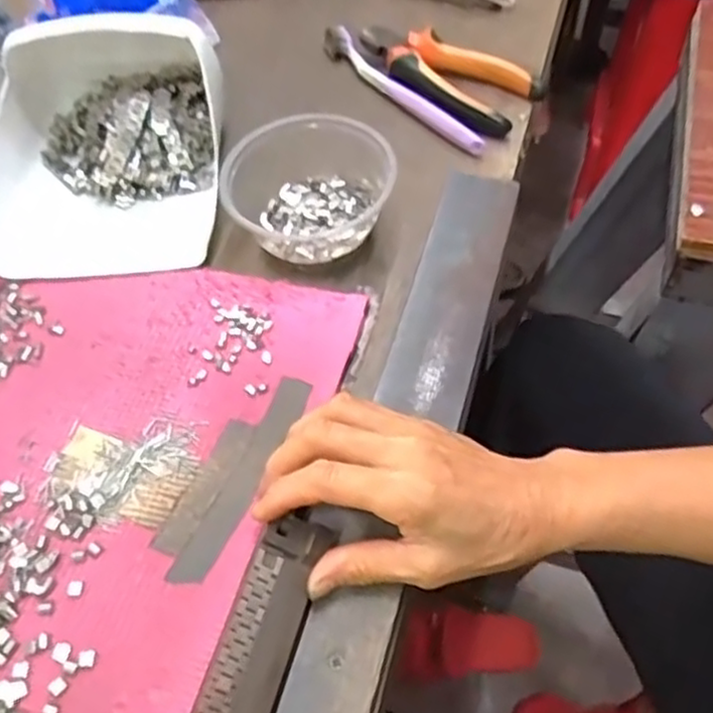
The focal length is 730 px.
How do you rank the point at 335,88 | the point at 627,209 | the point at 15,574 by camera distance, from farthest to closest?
the point at 627,209
the point at 335,88
the point at 15,574

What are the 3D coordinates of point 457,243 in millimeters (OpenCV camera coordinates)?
(65, -73, 465)

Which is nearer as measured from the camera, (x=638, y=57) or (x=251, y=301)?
(x=251, y=301)

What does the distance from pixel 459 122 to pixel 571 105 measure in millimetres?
1179

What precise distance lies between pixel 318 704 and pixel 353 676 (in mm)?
20

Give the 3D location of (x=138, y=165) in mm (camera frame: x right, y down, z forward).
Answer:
(-151, -132, 501)

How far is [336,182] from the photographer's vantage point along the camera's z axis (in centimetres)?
48.4

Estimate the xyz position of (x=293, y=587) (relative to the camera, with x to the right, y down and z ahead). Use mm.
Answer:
(-30, 109, 342)

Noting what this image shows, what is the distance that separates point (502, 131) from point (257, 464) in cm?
29.2

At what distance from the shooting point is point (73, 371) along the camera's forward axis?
427 millimetres

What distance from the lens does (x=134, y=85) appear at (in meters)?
0.52

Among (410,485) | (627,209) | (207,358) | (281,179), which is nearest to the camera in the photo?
(410,485)

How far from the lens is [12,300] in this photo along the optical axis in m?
0.46

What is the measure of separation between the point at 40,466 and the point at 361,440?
181mm

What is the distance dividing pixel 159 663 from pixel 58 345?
201 mm

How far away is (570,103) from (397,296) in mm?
1291

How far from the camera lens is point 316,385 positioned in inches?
16.00

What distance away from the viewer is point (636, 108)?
3.962 ft

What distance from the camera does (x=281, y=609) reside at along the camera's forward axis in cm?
33.7

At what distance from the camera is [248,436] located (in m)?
0.39

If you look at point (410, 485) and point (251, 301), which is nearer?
point (410, 485)

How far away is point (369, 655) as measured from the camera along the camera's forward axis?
339 mm
